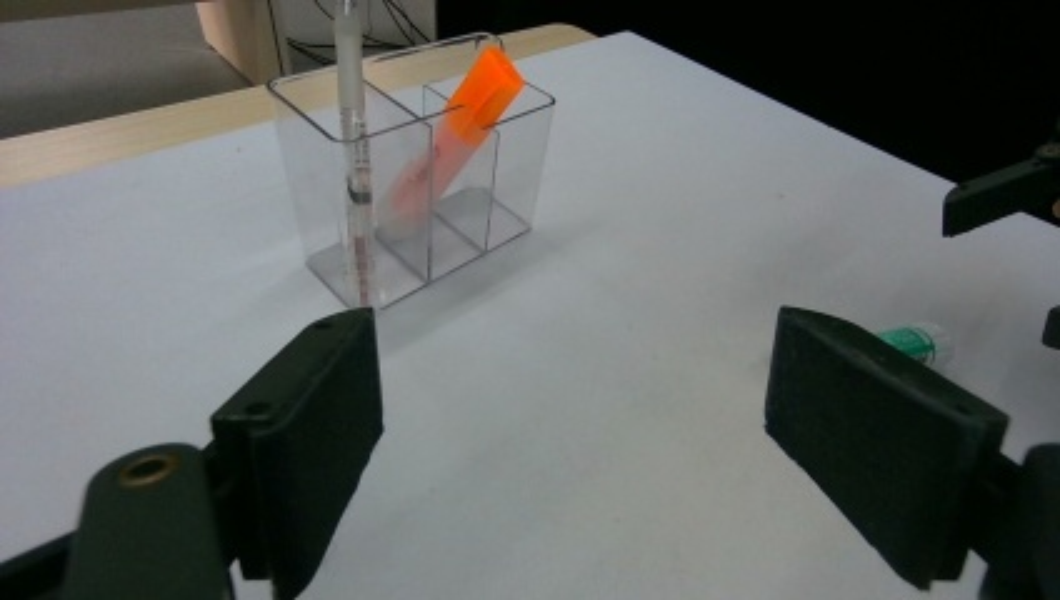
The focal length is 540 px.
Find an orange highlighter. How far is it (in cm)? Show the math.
Position in the image: (488, 91)
Edges: (399, 215), (509, 60)
Apparent size = sqrt((509 - 399)^2 + (215 - 60)^2) = 190 px
Physical size: about 8.6 cm
Depth = focal length * physical size / apparent size = 540 * 8.6 / 190 = 24.4 cm
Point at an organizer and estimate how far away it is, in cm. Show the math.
Position in the image: (431, 241)
Edges: (400, 50), (450, 272)
Apparent size = sqrt((450 - 400)^2 + (272 - 50)^2) = 228 px
Physical size: about 11.6 cm
Depth = focal length * physical size / apparent size = 540 * 11.6 / 228 = 27.5 cm
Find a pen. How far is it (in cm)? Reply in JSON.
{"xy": [343, 71], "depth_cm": 24.1}
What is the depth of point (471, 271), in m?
0.314
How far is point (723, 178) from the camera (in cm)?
42.4
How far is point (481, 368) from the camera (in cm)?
26.7
